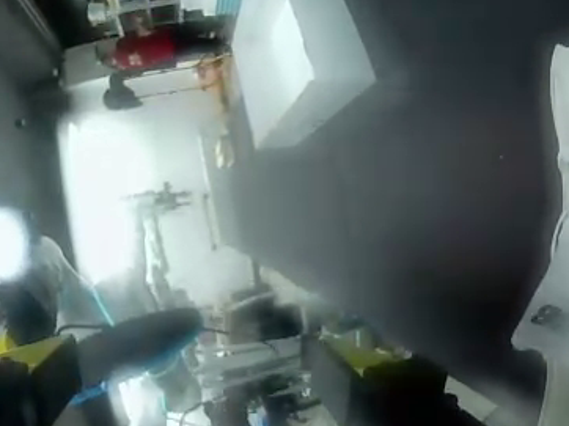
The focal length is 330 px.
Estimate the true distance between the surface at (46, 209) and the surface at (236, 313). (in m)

It comes to 3.018 m.

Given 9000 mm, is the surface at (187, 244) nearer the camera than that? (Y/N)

Y

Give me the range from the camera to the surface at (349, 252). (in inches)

24.8 in from the camera.

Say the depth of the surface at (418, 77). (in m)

Roughly 0.357 m.

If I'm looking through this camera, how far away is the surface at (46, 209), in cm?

Close to 375.5 cm.

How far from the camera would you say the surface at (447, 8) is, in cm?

About 27.4 cm from the camera.

